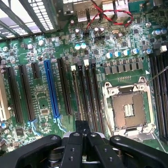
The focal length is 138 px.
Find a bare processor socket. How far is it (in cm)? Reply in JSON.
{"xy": [129, 110], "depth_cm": 22.2}
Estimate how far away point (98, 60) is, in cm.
21.9
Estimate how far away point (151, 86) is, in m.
0.22
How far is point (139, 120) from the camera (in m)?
0.22
